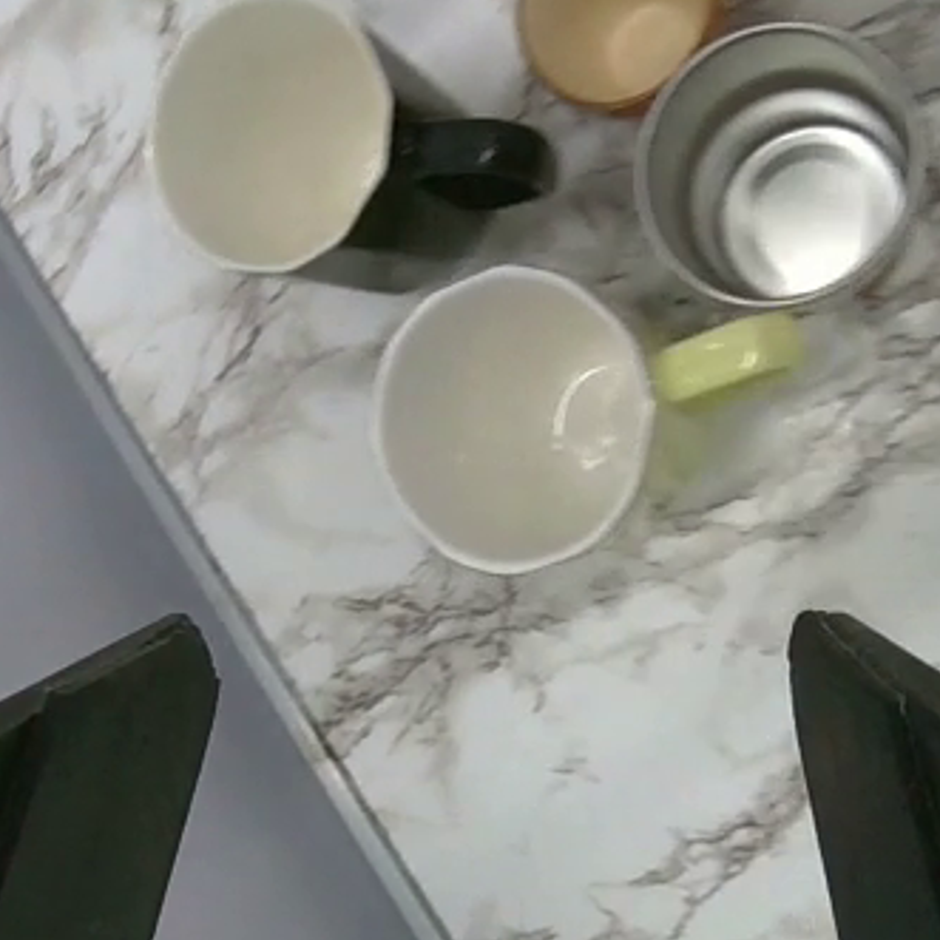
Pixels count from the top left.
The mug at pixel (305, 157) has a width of 2.8 inches.
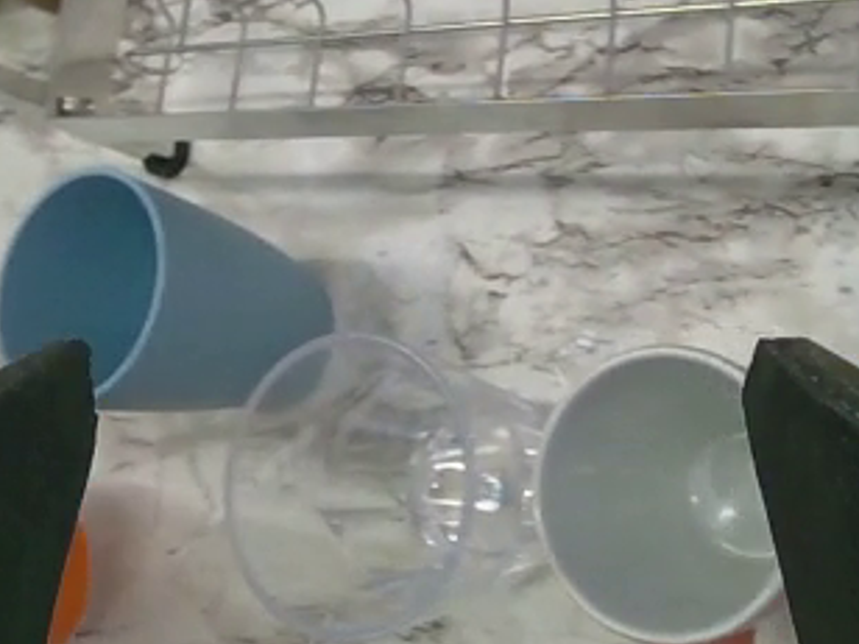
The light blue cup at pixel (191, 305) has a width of 3.8 inches.
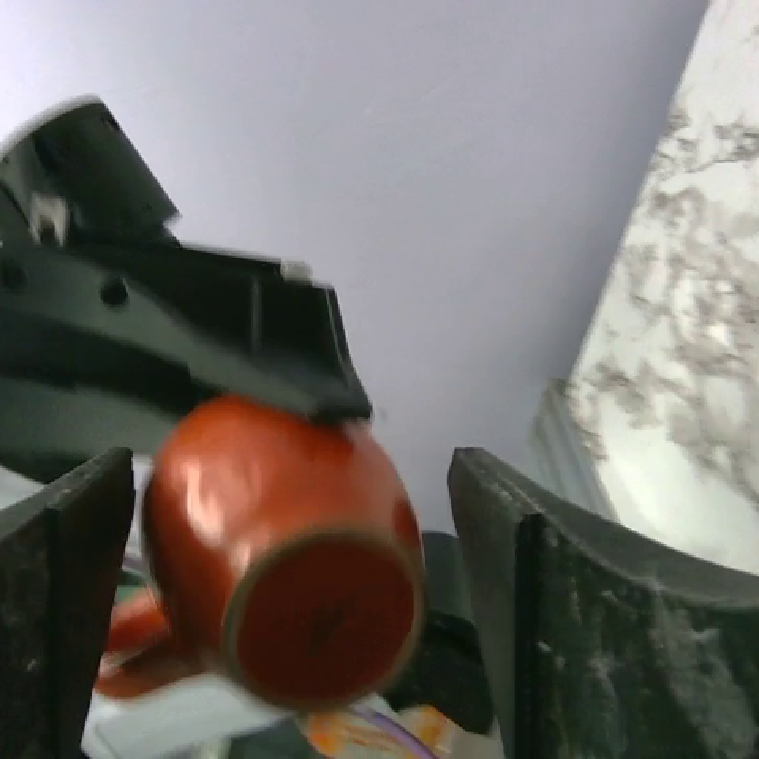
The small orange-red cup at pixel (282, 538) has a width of 2.4 inches.
